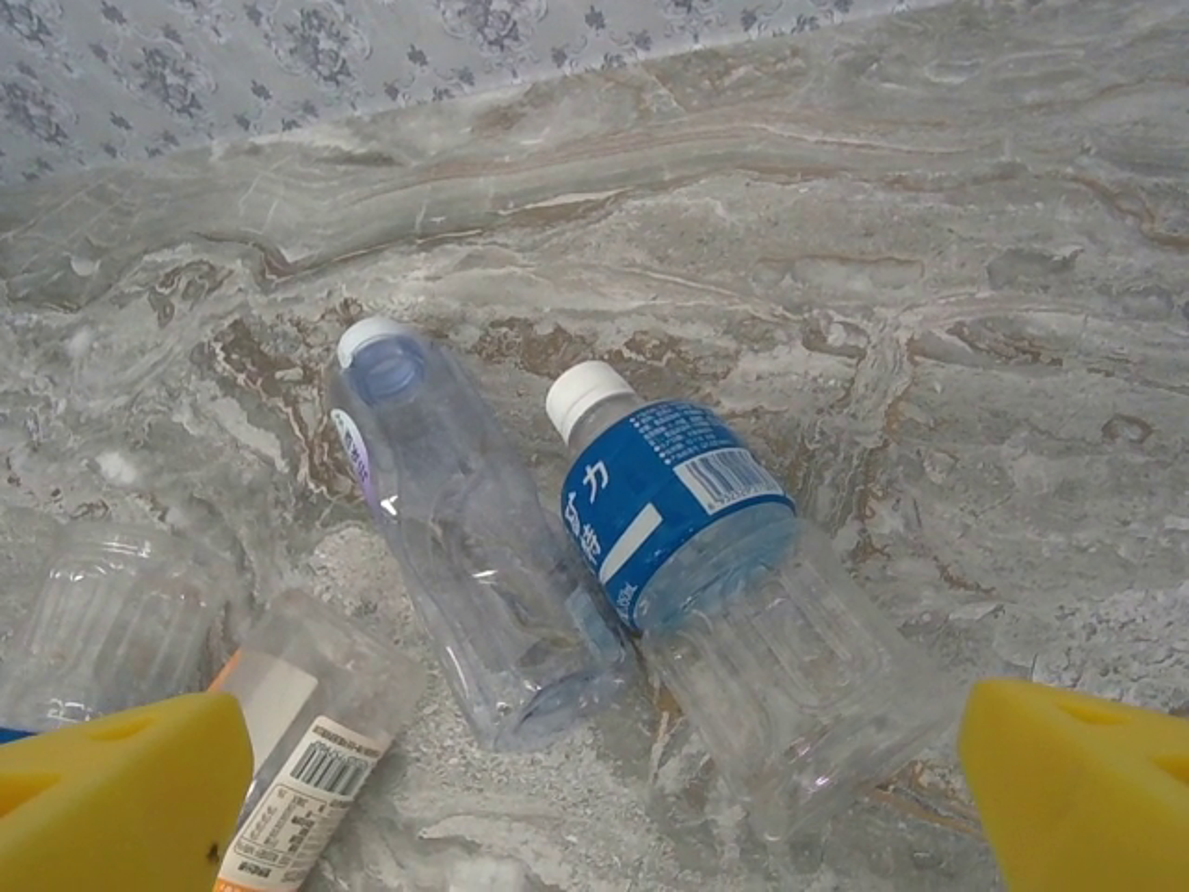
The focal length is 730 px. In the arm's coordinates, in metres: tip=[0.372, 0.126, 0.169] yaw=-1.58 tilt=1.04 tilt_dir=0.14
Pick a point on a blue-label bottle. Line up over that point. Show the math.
Blue-label bottle: pixel (679, 511)
Spot straight below the gripper: (732, 833)
Gap right in the image: about 0.000 m
Gap up in the image: about 0.074 m
Image right, in the arm's axes = (cos(yaw), sin(yaw)) = (cos(-1.58), sin(-1.58)) = (-0.009, -1.000)
Image up, in the arm's axes = (-sin(yaw), cos(yaw)) = (1.000, -0.009)
Move = gap right * image right + gap up * image up = 0.000 * (-0.009, -1.000) + 0.074 * (1.000, -0.009) = (0.074, -0.001) m
Target = tip + move = (0.372, 0.126) + (0.074, -0.001) = (0.446, 0.125) m
Distance to move = sqrt(0.074^2 + (-0.001)^2) = 0.074 m
Lined up before moving (within 0.02 m)? 0.074 >= 0.02, so no
